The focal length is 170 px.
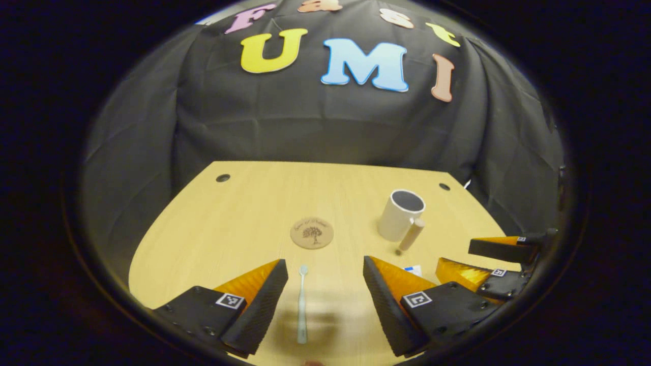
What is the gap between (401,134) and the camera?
0.63m

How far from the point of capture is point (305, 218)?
377 mm

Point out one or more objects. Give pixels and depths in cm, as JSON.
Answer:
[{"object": "cup", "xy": [401, 215], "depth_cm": 29.6}, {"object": "coaster", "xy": [312, 233], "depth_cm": 34.0}, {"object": "toothbrush", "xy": [302, 305], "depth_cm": 19.3}]

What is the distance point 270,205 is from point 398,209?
313 millimetres

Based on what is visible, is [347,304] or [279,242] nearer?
[347,304]

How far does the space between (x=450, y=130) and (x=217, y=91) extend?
1135 mm

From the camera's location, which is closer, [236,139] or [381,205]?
[381,205]

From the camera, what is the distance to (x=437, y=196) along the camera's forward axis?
20.42 inches

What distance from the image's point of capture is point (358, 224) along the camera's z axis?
1.247 ft

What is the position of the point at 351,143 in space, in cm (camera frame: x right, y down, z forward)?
(11.0, -22.3, 67.8)

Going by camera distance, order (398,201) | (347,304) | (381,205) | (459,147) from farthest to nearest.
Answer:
(459,147), (381,205), (398,201), (347,304)

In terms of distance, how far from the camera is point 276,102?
576mm

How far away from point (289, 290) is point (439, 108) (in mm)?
896

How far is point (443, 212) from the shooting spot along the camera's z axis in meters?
0.43

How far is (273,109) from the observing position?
1.946ft

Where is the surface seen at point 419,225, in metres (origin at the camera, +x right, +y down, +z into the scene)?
(0.161, 0.072, 0.243)

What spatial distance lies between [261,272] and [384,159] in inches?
28.57

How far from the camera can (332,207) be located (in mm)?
432
